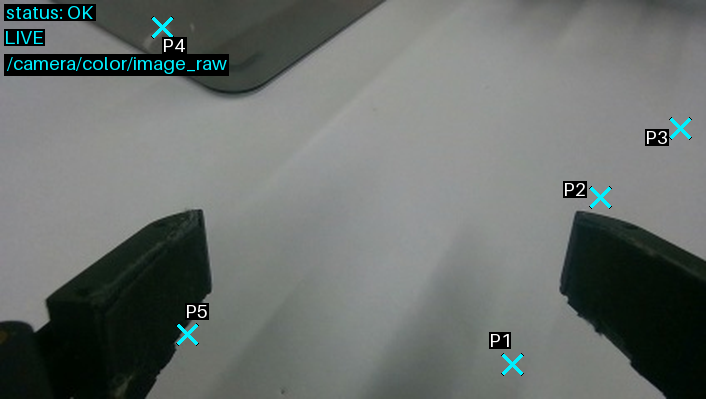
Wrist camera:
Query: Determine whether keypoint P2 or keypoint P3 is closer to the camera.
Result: Keypoint P2.
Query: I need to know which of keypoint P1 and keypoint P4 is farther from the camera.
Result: Keypoint P4.
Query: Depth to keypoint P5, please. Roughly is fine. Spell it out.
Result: Twelve centimetres.
